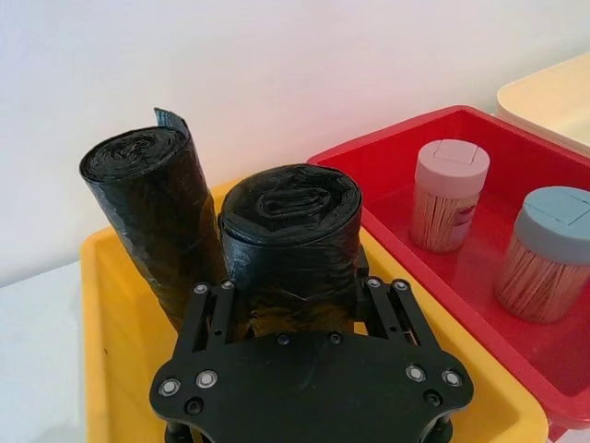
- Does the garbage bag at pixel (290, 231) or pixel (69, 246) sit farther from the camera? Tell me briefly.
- That's pixel (69, 246).
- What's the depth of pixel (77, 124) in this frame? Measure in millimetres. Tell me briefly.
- About 298 millimetres.
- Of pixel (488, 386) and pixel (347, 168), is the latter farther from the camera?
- Yes
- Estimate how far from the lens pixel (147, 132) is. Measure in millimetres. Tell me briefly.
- I'd estimate 159 millimetres.
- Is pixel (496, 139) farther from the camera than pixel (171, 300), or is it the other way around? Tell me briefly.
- The more distant is pixel (496, 139).
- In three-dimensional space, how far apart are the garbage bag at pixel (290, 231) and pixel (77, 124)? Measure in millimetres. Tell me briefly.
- It's about 262 millimetres.
